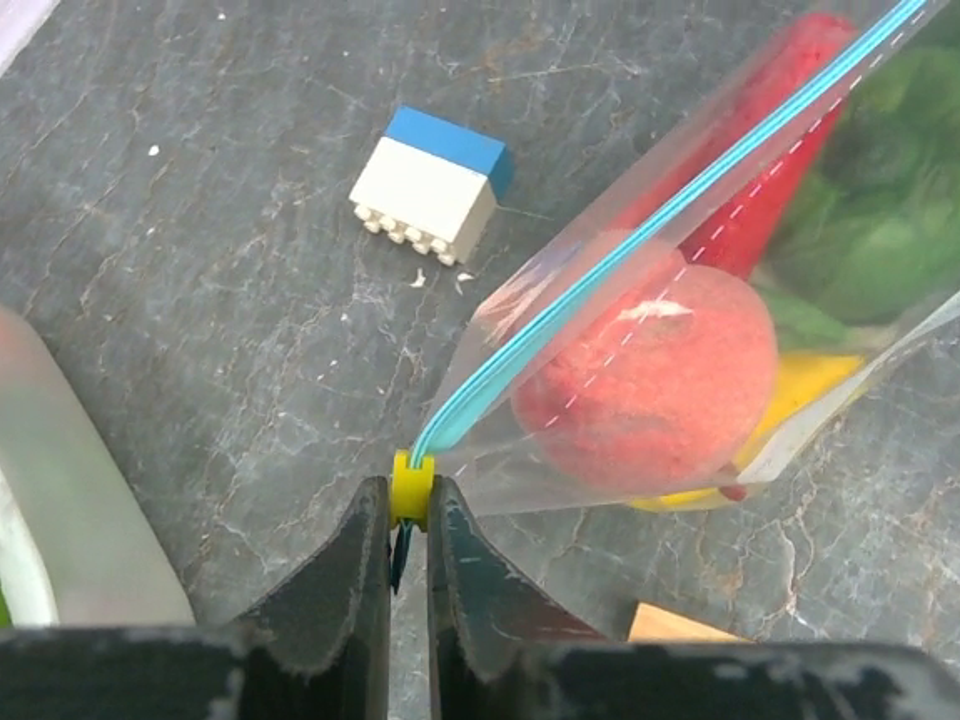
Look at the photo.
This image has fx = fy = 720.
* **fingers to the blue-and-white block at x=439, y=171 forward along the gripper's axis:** 9.6 in
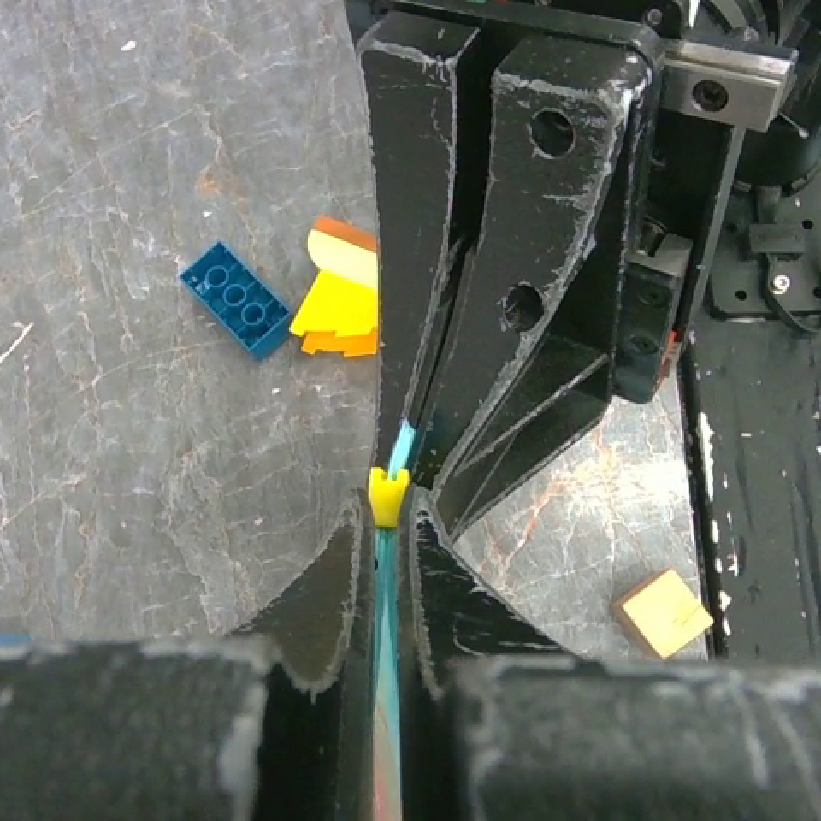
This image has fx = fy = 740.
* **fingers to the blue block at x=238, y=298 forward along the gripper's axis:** 9.2 in
